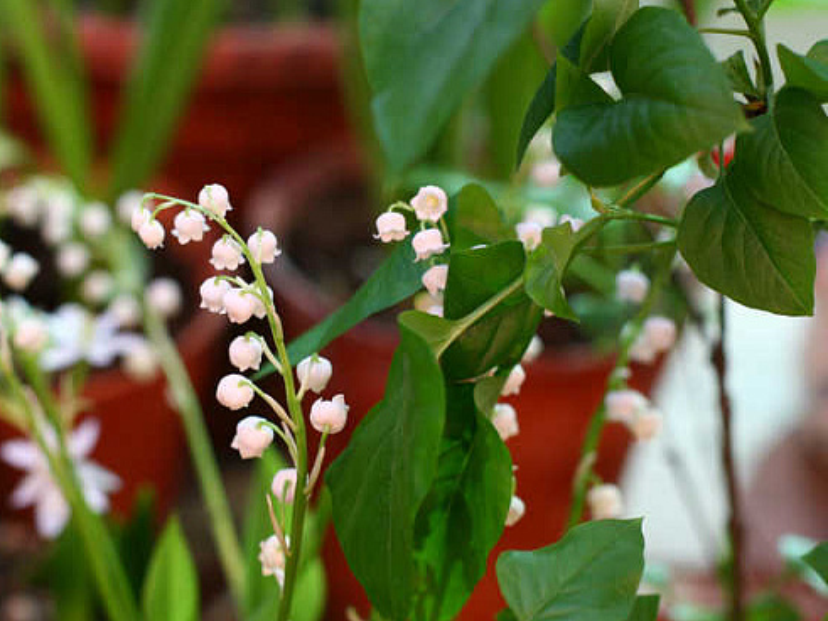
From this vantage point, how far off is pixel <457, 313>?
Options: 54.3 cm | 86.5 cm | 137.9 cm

54.3 cm

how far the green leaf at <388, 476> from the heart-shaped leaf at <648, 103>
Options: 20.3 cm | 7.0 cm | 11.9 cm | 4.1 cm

11.9 cm

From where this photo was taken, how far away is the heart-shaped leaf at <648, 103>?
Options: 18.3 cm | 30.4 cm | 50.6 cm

50.6 cm

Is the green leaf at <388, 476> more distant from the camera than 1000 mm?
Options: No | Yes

No

